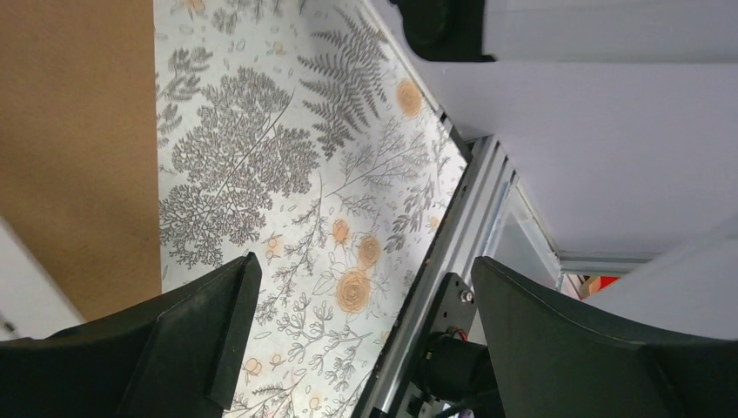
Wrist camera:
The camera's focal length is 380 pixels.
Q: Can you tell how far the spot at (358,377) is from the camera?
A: 13.4 inches
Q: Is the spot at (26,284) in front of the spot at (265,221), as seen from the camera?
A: yep
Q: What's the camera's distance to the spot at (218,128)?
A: 10.4 inches
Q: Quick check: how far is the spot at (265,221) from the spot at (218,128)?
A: 3.0 inches
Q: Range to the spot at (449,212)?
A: 17.9 inches
